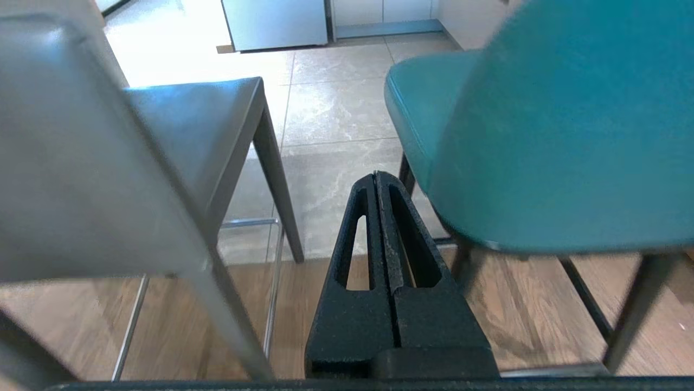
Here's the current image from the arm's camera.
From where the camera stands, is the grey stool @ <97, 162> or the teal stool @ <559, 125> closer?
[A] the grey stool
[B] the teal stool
B

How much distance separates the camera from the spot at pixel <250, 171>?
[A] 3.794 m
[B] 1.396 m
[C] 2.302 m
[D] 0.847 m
B

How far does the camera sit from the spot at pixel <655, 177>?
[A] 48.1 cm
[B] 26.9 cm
B

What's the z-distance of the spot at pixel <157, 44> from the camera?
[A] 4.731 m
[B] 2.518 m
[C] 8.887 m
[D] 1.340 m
B

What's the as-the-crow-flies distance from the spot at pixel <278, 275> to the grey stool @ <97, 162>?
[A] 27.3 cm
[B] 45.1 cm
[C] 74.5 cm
C

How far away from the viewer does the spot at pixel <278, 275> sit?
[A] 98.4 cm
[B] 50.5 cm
A

